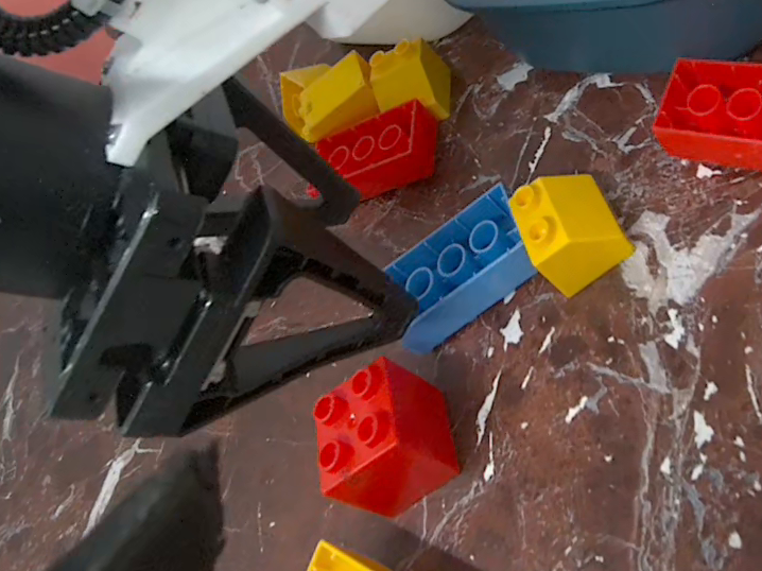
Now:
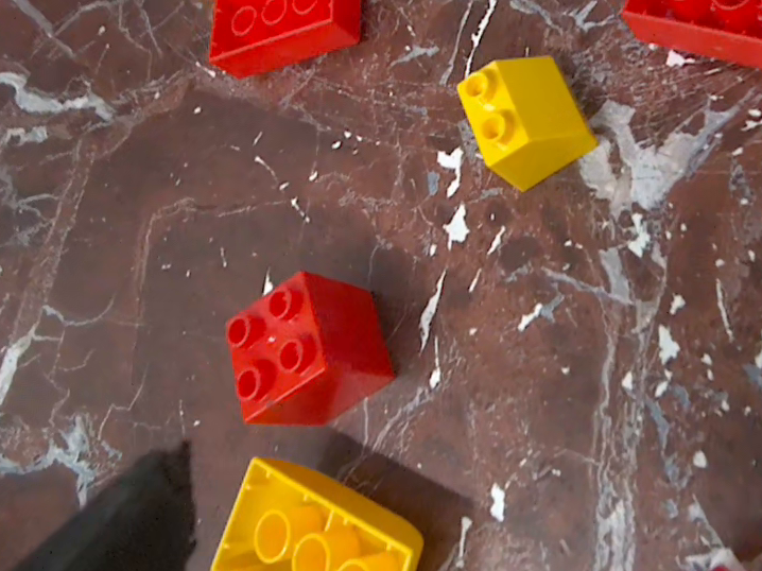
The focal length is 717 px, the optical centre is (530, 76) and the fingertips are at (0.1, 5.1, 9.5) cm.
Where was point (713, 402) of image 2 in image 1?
[746, 483]
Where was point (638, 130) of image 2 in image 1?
[672, 234]
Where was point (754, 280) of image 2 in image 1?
out of view
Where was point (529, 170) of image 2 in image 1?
[574, 274]
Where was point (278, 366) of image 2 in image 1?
[355, 443]
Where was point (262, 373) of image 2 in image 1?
[341, 449]
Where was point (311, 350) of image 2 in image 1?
[385, 425]
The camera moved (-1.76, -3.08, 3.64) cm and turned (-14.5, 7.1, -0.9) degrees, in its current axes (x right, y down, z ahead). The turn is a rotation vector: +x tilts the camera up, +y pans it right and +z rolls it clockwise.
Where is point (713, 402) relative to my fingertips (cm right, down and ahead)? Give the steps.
Same point in image 1: (746, 483)
Lens distortion: small
With the camera's turn undone = (746, 483) rotated by (14.5, -7.1, 0.9) degrees = (631, 264)
Disparity in y = 264 - 402 = -138 px
Pixels from centre = 264 - 76 = 188 px
Depth = (focal length * move down - pixels from centre * move ahead) / disparity = (717 * (-3.08) - 188 * 3.64) / (-138) = (-2208.36 - 684.32) / (-138) = -2892.68 / (-138) = 21.0 cm
Right of the camera ≈ 5.4 cm
Down from the camera ≈ 8.9 cm
Offset = (right, down, depth) - fingertips = (5.4, 8.9, 21.0) - (0.1, 5.1, 9.5) = (5.3, 3.8, 11.5) cm
Between the fingers? no
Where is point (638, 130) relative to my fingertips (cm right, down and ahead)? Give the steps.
Same point in image 1: (672, 234)
Lens distortion: small, but non-square pixels can throw off triangulation
Depth by eye ≈ 24.3 cm
Right of the camera = (x - centre x) * depth / focal length = (638 - 530) * 24.3 / 717 = 3.7 cm
Down from the camera = (y - centre y) * depth / focal length = (130 - 76) * 24.3 / 717 = 1.8 cm
Offset = (right, down, depth) - fingertips = (3.7, 1.8, 24.3) - (0.1, 5.1, 9.5) = (3.6, -3.3, 14.8) cm
Between the fingers? no
